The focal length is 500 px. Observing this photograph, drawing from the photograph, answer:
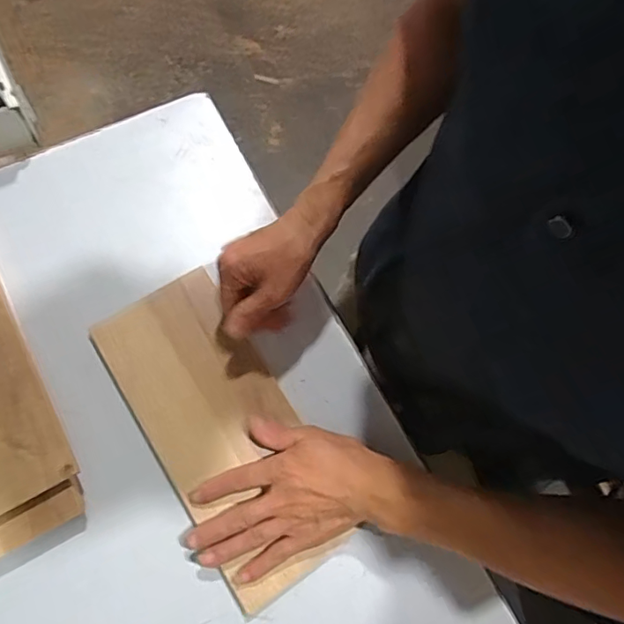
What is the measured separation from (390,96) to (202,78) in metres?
1.490

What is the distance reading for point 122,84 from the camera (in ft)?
5.321

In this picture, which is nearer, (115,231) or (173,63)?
(115,231)

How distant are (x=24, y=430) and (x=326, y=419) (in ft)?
0.960

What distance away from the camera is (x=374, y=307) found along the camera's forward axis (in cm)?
52.7

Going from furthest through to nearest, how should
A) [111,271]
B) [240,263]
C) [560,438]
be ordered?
[111,271] > [240,263] > [560,438]

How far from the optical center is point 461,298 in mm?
420

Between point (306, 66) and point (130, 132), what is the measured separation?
1.404 meters

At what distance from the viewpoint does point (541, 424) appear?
39.8cm

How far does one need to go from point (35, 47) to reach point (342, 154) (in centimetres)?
171.0

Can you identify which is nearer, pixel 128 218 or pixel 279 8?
pixel 128 218

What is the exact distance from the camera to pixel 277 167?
1615 millimetres

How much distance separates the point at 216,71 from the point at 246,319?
153.4 cm

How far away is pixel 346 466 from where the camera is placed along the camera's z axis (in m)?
0.445

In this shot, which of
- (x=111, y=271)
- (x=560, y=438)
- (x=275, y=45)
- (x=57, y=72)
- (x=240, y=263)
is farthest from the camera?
(x=275, y=45)

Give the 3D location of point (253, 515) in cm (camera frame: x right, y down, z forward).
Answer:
(-5.3, 17.9, 45.3)

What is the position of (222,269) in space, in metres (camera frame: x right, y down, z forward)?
(-0.080, -0.039, 0.440)

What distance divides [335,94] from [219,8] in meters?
0.545

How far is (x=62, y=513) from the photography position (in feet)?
1.425

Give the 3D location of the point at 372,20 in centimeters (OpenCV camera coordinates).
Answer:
(23.1, -112.9, 192.0)

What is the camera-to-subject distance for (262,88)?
1.703m

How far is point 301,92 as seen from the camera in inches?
68.25

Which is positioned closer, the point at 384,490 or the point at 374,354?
the point at 384,490
